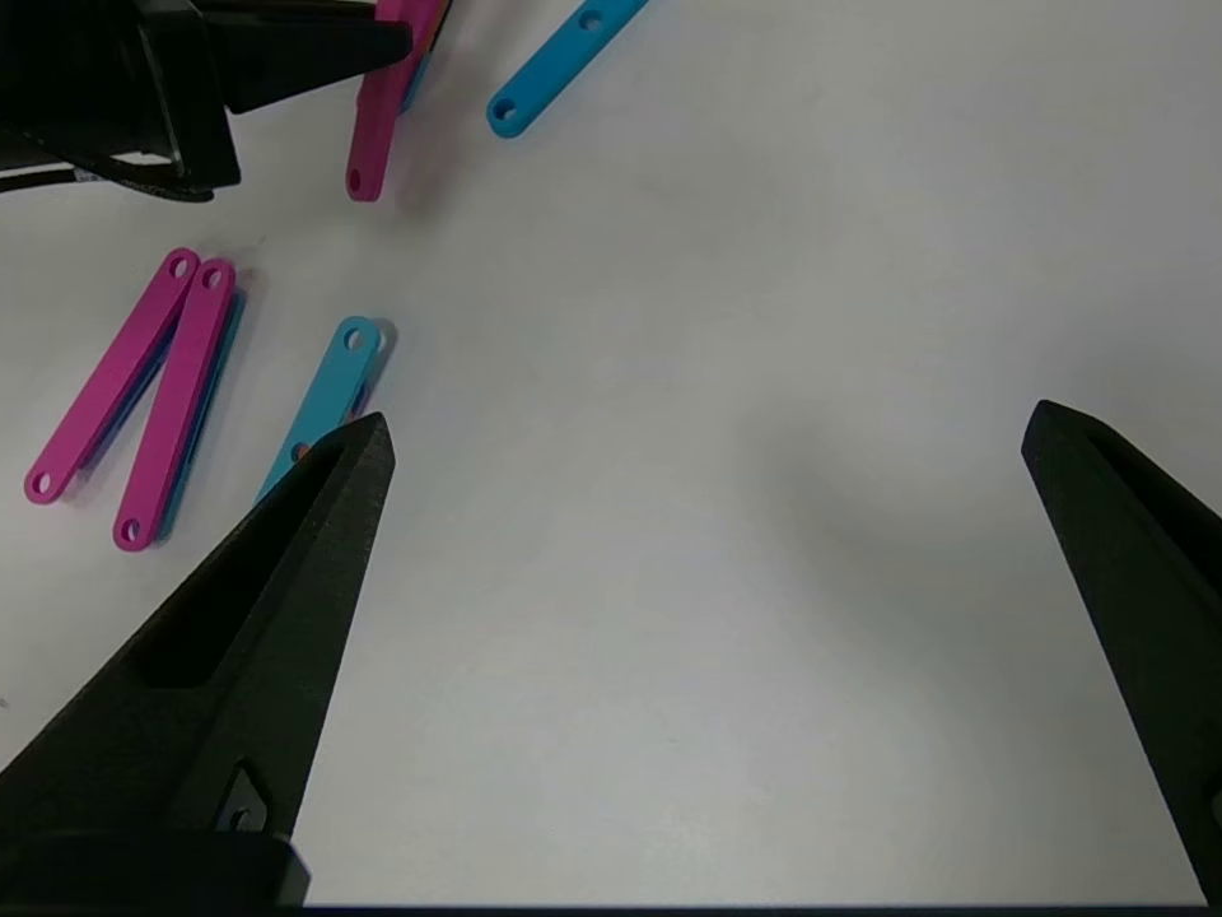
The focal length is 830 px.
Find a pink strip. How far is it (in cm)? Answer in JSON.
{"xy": [144, 333], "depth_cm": 36.0}
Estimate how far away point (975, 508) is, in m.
0.267
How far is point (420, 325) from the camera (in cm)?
33.7
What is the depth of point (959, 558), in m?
0.265
